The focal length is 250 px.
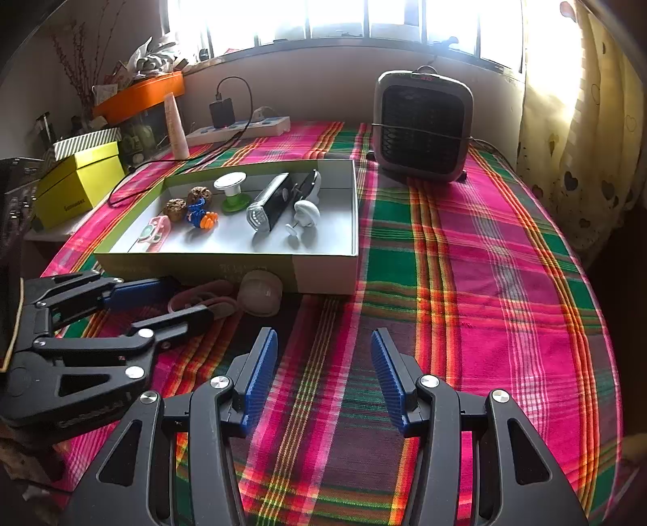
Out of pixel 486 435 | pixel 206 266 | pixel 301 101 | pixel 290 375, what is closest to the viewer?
pixel 486 435

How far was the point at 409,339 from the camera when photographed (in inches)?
5.53

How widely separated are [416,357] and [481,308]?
65 millimetres

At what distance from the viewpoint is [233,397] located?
7.3 centimetres

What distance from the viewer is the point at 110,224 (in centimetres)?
27.0

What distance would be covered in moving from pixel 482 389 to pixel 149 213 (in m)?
0.355

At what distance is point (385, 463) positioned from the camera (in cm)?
9.3

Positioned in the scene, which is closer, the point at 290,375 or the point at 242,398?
the point at 242,398

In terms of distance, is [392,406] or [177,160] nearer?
[392,406]

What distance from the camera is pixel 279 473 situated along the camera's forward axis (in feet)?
0.301

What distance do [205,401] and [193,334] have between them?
0.073 meters

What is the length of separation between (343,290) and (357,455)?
10.1 cm

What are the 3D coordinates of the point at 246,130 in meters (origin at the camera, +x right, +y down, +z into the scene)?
(-0.154, -0.287, 0.432)

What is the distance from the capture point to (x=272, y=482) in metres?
0.088

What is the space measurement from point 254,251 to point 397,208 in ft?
0.468

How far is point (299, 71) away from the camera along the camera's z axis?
460 mm

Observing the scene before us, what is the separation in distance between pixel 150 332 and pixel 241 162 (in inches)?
12.44

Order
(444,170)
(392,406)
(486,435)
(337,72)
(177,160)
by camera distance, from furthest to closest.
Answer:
1. (337,72)
2. (177,160)
3. (444,170)
4. (392,406)
5. (486,435)

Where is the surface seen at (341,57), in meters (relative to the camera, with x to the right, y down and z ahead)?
(0.045, -0.500, 0.422)

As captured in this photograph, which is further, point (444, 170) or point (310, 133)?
point (310, 133)

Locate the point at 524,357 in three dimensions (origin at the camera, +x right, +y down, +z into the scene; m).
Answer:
(0.136, 0.058, 0.118)

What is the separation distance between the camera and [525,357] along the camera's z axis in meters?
0.118

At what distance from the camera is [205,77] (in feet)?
1.567
